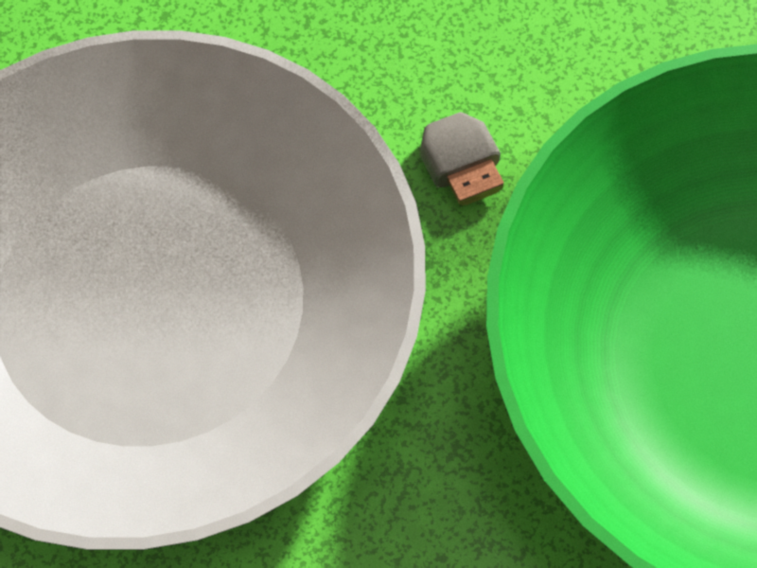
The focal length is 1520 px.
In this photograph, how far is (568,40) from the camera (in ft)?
1.529

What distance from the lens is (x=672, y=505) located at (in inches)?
15.44

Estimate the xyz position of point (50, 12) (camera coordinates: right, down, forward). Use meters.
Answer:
(-0.102, -0.084, 0.472)

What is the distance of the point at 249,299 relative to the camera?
0.424m

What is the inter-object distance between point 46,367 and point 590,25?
194 millimetres

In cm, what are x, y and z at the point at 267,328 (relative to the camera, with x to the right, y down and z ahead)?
(-3.1, 1.2, 42.1)

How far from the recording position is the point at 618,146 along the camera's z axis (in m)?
0.421

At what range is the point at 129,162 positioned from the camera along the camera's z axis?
443mm

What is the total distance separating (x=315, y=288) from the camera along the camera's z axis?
42.4 centimetres

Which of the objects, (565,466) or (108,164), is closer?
(565,466)

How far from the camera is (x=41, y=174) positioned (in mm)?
438

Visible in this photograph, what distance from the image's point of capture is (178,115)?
0.442 meters

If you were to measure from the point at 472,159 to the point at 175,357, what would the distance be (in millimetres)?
102

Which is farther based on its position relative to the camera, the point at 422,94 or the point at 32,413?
the point at 422,94

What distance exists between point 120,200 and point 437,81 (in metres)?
0.102

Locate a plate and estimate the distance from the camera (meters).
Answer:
[189,286], 0.426 meters

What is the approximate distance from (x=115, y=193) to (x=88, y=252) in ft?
0.066

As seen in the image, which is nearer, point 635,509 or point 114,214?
point 635,509
